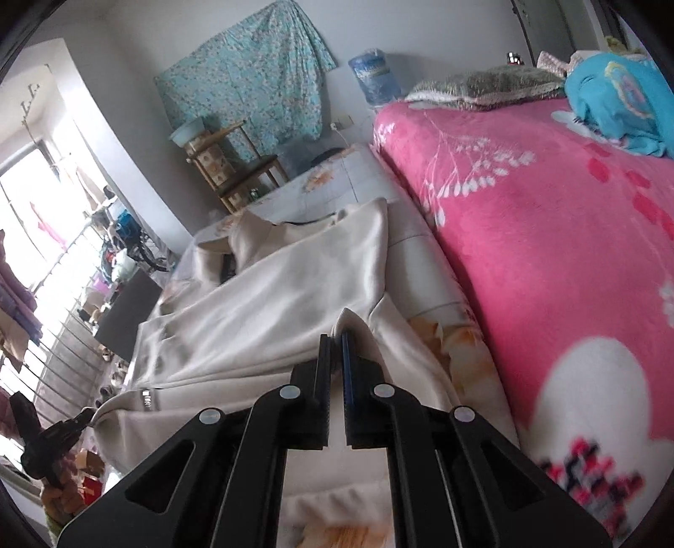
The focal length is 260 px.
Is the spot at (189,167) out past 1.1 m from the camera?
Yes
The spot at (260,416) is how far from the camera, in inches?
2.6 in
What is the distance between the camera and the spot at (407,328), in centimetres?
18.6 cm
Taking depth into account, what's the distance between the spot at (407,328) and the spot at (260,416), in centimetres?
14.3 cm
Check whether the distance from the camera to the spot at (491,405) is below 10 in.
Yes
